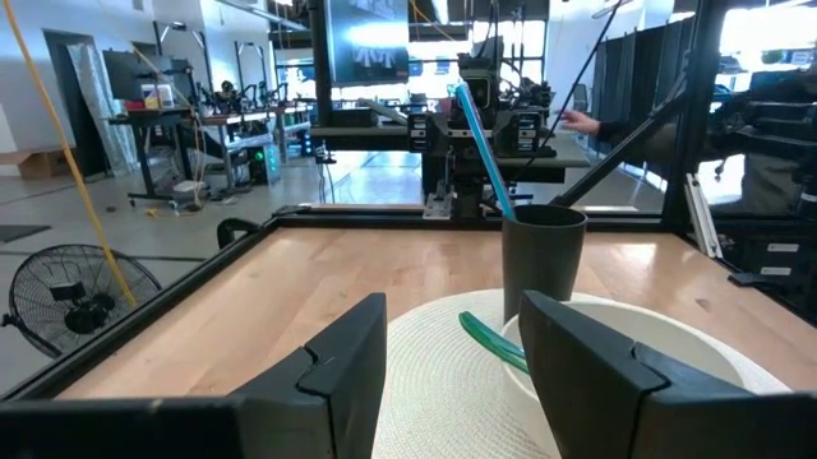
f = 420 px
Prompt: Give me the depth of the cup. [inches] A rough figure will do. Digits only.
Response: 14

Prompt: Move the end effector until it points at the white bowl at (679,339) — how far in each direction, sideways and vertical (inches)? A rough figure will do.
Response: right: 7 / down: 5

Prompt: 10 inches forward along the gripper axis — would that still leave it short of the woven placemat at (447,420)?
Response: no

Prompt: What is the depth gap between the gripper fingertips and the white bowl, along the approach direction only (inches)? A rough figure will do. Digits only.
Response: 6

Prompt: How far is the cup laterally from where the fingertips are (inches)? A rough figure will do.
Response: right: 4

